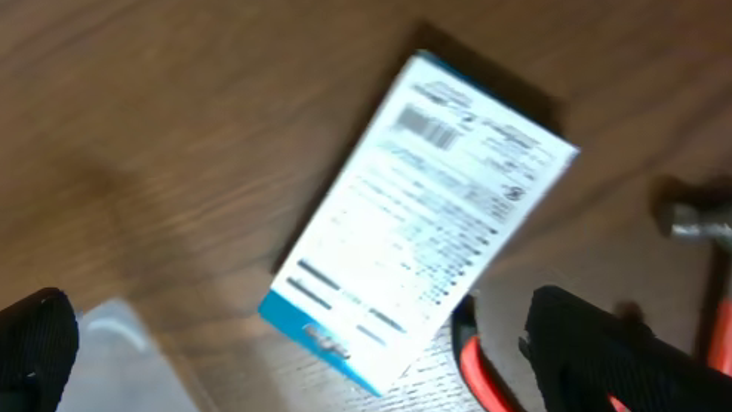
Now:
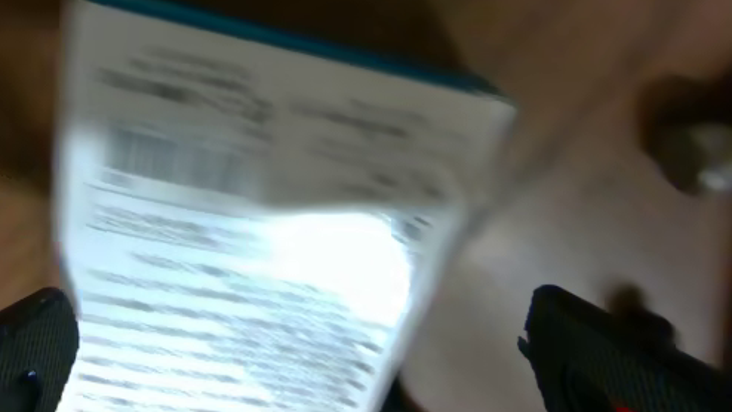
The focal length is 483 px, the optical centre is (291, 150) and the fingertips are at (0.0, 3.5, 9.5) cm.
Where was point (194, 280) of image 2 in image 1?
[408, 186]
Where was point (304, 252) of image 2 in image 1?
[462, 188]
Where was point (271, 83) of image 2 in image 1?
[478, 108]
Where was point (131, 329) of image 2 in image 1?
[367, 201]
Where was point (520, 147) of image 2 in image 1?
[579, 189]
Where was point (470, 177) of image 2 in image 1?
[551, 175]
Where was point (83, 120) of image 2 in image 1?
[396, 99]
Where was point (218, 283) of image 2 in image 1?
[417, 191]
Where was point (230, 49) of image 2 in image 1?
[467, 90]
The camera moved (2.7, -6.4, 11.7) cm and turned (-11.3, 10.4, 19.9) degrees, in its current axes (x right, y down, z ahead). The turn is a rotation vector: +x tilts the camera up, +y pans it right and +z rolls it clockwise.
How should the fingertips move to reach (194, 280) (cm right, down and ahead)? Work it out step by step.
In image 1: (408, 186)
Lens distortion: small
With the camera's turn undone = (408, 186) rotated by (11.3, -10.4, -19.9) degrees = (309, 66)
Parallax in y = 66 - 280 = -214 px
Pixels from centre = 66 - 150 = -84 px
Depth = (focal length * move down - pixels from centre * move ahead) / parallax = (483 * (-6.4) - (-84) * 11.7) / (-214) = (-3091.2 - (-982.8)) / (-214) = -2108.4 / (-214) = 9.9 cm
Right of the camera = (x - centre x) * depth / focal length = (194 - 291) * 9.9 / 483 = -2.0 cm
Down from the camera = (y - centre y) * depth / focal length = (280 - 150) * 9.9 / 483 = 2.7 cm
Offset = (right, down, depth) - fingertips = (-2.0, 2.7, 9.9) - (0.0, 3.5, 9.5) = (-2.0, -0.8, 0.4) cm
Between the fingers? maybe
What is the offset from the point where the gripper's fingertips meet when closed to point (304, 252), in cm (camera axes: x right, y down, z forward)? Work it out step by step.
In image 1: (462, 188)
Lens distortion: small
With the camera's turn undone = (462, 188) rotated by (11.3, -10.4, -19.9) degrees = (358, 50)
Parallax in y = 50 - 252 = -202 px
Pixels from centre = 50 - 150 = -100 px
Depth = (focal length * move down - pixels from centre * move ahead) / parallax = (483 * (-6.4) - (-100) * 11.7) / (-202) = (-3091.2 - (-1170)) / (-202) = -1921.2 / (-202) = 9.5 cm
Right of the camera = (x - centre x) * depth / focal length = (304 - 291) * 9.5 / 483 = 0.3 cm
Down from the camera = (y - centre y) * depth / focal length = (252 - 150) * 9.5 / 483 = 2.0 cm
Offset = (right, down, depth) - fingertips = (0.3, 2.0, 9.5) - (0.0, 3.5, 9.5) = (0.3, -1.5, 0.0) cm
Between the fingers? maybe
